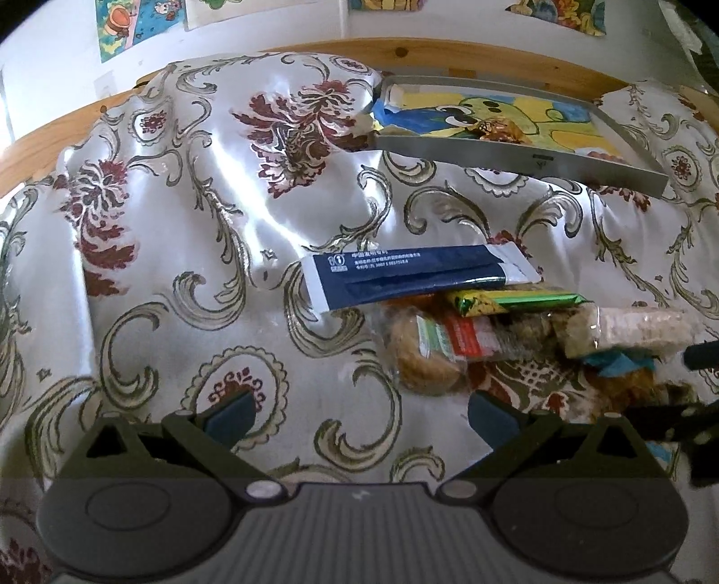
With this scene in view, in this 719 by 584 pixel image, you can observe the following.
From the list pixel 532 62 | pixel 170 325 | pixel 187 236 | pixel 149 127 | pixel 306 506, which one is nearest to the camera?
pixel 306 506

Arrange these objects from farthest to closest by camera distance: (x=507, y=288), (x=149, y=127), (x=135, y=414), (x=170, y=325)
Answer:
(x=149, y=127)
(x=507, y=288)
(x=170, y=325)
(x=135, y=414)

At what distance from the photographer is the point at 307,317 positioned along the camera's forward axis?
0.737 ft

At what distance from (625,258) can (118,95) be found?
73.3 centimetres

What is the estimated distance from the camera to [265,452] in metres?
0.153

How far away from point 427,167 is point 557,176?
151mm

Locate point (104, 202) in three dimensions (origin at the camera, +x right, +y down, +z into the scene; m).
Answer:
(-0.230, -0.098, 0.219)

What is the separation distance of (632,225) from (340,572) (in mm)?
370

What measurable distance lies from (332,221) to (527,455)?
0.779 feet

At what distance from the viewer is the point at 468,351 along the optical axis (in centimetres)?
19.2

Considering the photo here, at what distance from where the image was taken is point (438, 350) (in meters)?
0.187

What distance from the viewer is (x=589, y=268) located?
25.7 cm

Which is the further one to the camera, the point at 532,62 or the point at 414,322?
the point at 532,62

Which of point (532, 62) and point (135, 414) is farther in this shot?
point (532, 62)

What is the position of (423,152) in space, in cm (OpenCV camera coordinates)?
(5.8, -15.1, 28.7)

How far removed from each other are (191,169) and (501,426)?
11.53 inches

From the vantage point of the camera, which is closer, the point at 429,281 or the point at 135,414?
the point at 135,414

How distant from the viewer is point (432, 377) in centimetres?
18.3

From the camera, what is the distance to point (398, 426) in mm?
173

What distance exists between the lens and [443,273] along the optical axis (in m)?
0.213

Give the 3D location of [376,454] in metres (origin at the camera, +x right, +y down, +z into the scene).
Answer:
(0.007, 0.074, 0.162)

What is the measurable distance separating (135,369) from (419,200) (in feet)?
0.790

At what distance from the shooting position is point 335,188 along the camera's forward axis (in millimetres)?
267
